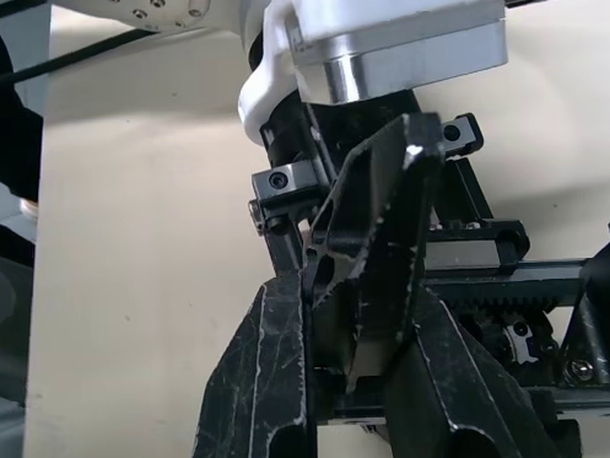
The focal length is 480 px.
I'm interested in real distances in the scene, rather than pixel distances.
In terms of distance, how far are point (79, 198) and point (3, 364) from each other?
0.179 metres

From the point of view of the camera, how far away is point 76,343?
0.176m

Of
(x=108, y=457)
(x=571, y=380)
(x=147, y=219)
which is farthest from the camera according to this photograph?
(x=147, y=219)

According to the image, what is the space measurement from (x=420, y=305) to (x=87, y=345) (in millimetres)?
141

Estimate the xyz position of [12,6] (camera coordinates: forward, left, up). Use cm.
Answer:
(21.2, 12.7, 9.6)

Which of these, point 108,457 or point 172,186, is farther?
point 172,186

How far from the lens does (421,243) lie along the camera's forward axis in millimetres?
63

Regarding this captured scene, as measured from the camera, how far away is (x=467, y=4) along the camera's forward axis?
82 millimetres

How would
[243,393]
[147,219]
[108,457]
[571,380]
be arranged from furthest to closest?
[147,219] → [108,457] → [571,380] → [243,393]

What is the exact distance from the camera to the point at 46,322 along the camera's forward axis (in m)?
0.181

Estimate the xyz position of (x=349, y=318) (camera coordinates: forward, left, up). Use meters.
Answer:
(0.072, -0.007, -0.014)

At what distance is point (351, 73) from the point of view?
8.5cm

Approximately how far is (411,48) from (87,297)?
0.153 meters

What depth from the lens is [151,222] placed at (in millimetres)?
197

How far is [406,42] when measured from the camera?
0.085 m

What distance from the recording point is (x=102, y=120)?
0.738 feet

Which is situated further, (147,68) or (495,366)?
(147,68)

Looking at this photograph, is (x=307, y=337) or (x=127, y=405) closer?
(x=307, y=337)

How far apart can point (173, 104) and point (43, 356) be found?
0.120m

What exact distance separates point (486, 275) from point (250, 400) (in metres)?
0.074

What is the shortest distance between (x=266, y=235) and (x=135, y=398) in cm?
7.7

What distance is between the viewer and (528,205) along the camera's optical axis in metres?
0.185

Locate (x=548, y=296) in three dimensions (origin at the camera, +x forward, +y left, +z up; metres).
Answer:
(0.111, -0.057, -0.016)
